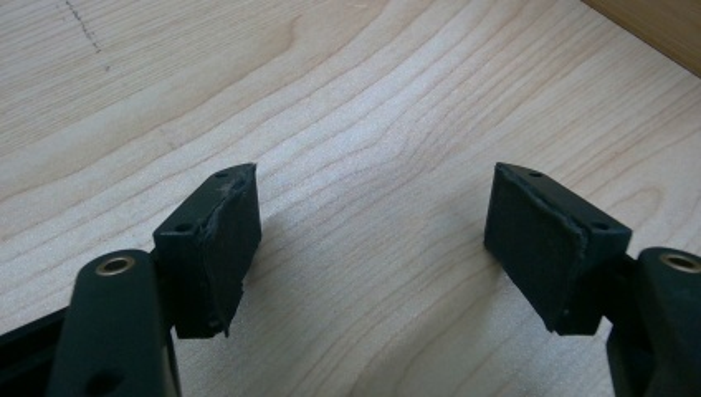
Is the gap between the camera and pixel (410, 353) smaller than 5 centimetres?
(A) Yes
(B) No
B
Is the gap between the camera and pixel (333, 349) smaller than 5 centimetres?
(A) Yes
(B) No
B
Is the gap between the camera and pixel (513, 100) smaller than 27 centimetres?
(A) Yes
(B) No
A
Is the gap between the camera and pixel (668, 52) smaller than 8 centimetres?
(A) Yes
(B) No
B
Is the gap between the camera and pixel (419, 353) smaller than 6 centimetres?
(A) No
(B) Yes
A
Is the gap between the camera and pixel (10, 288) smaller than 4 centimetres?
(A) No
(B) Yes
A
How far does pixel (564, 341) lie from the point of view of this shot?
(A) 19 centimetres
(B) 39 centimetres
(C) 9 centimetres
C
